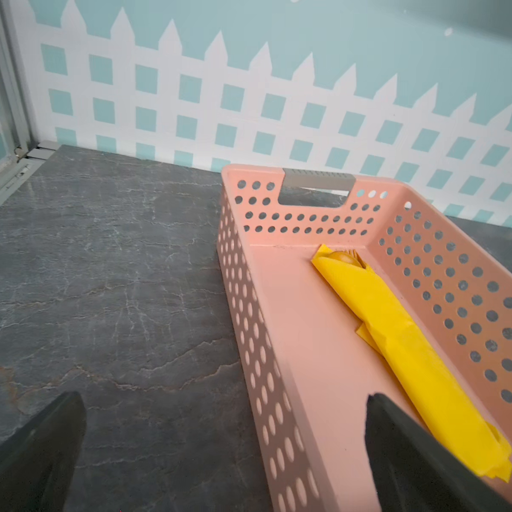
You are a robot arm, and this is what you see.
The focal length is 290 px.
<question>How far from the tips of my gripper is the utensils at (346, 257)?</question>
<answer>Roughly 24.0 cm.</answer>
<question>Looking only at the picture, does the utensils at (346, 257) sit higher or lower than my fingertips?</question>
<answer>Higher.</answer>
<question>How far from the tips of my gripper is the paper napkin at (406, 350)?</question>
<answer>Roughly 19.6 cm.</answer>
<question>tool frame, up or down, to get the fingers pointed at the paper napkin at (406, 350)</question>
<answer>Down.</answer>
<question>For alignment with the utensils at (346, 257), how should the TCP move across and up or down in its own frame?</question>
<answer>Right: 13.1 cm, down: 5.2 cm.</answer>
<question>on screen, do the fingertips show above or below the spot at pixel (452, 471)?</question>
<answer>Above.</answer>
